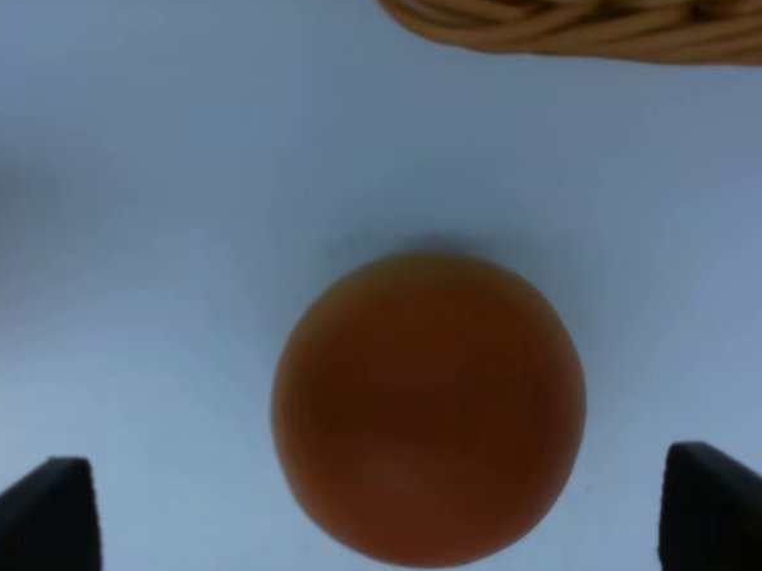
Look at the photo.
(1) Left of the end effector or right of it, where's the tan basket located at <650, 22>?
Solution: Right.
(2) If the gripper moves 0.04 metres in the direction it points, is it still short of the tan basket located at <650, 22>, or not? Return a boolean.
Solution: True
